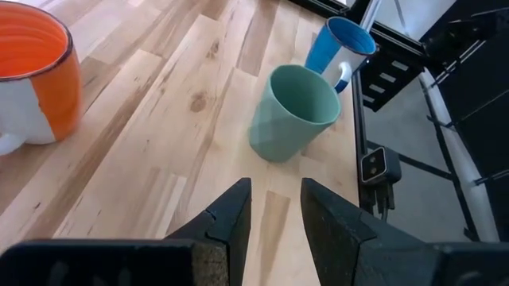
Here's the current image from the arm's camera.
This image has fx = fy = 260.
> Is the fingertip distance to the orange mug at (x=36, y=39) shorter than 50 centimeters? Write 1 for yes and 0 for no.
1
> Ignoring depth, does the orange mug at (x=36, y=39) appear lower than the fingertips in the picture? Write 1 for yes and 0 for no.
0
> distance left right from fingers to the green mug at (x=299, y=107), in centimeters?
right by 4.5 centimeters
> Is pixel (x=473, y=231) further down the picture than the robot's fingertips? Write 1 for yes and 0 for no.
1
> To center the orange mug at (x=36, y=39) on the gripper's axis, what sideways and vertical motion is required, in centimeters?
left by 20.6 centimeters; up by 6.7 centimeters
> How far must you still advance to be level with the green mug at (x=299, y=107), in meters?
0.234 meters
